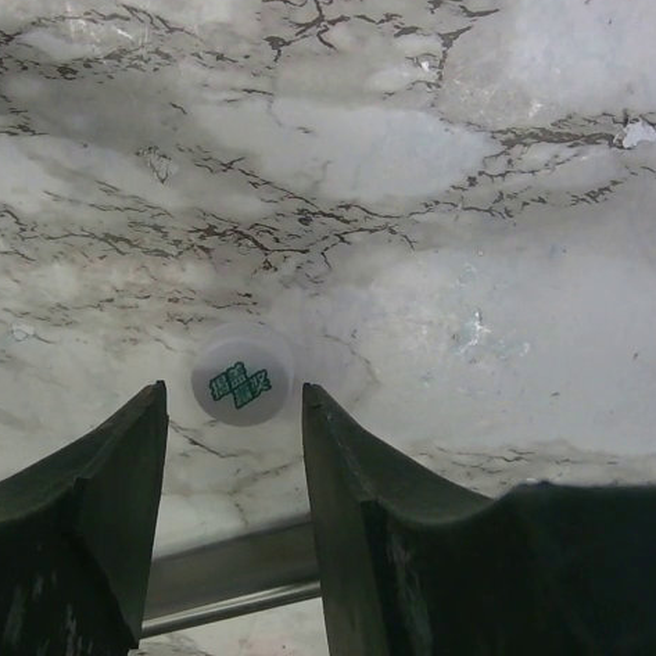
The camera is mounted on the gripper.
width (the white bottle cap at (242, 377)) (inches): 1
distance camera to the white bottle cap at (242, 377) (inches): 6
